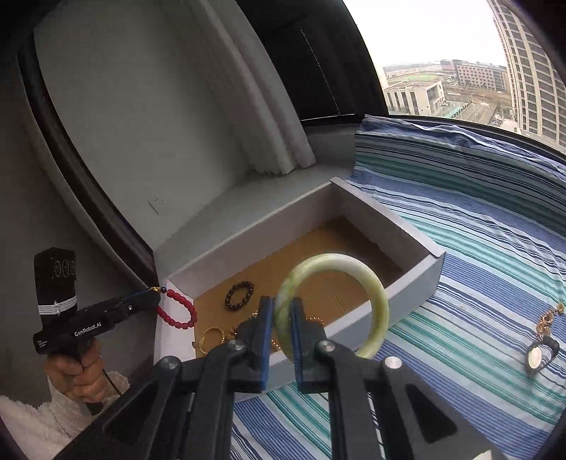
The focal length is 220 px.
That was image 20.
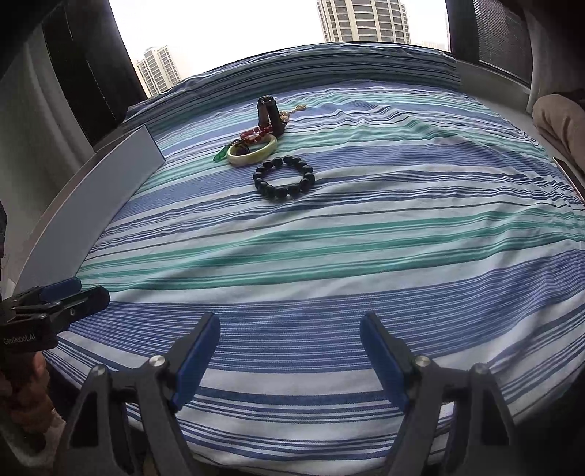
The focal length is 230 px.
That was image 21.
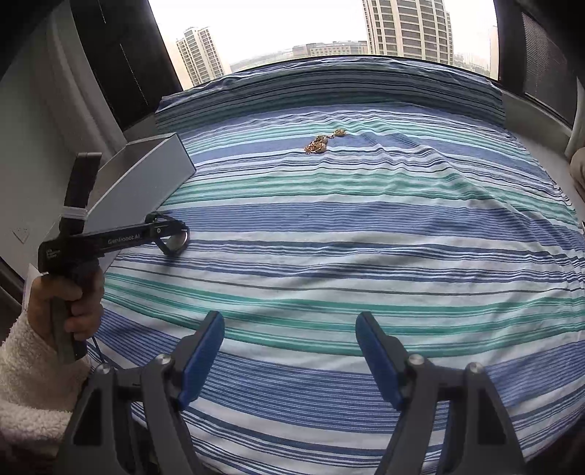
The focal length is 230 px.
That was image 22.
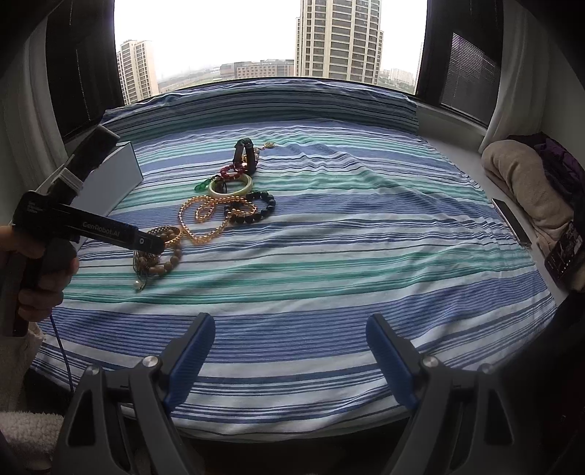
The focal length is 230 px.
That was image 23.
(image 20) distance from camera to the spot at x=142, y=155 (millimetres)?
770 mm.
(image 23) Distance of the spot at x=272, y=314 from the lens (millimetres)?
230 mm.
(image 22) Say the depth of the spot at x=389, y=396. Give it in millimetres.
65 mm.
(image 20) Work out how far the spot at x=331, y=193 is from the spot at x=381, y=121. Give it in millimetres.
341 mm.
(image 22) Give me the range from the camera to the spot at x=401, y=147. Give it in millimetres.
332 mm.
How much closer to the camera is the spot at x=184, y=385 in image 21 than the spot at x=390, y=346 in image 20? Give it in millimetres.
205 mm.
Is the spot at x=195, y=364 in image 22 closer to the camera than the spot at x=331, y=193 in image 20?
Yes.
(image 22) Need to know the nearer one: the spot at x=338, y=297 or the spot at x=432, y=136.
The spot at x=338, y=297.
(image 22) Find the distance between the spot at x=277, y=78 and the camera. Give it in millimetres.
508 mm.
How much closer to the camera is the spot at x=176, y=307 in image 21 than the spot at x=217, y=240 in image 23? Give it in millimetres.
120 mm.
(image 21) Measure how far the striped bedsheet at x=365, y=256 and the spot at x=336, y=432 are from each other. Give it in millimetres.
127 mm.
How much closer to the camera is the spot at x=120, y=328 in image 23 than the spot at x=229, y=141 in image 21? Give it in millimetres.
164 mm.
